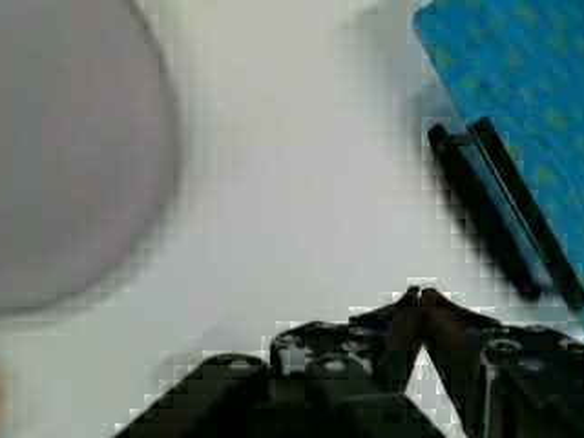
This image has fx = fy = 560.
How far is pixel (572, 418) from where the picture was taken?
Pixel (572, 418) sits about 0.088 m away.
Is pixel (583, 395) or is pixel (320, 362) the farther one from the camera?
The more distant is pixel (320, 362).
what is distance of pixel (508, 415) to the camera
Estimated at 0.109 m.
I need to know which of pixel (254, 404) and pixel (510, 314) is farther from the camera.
Pixel (510, 314) is the more distant one.
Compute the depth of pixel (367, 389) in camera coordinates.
0.093 m.
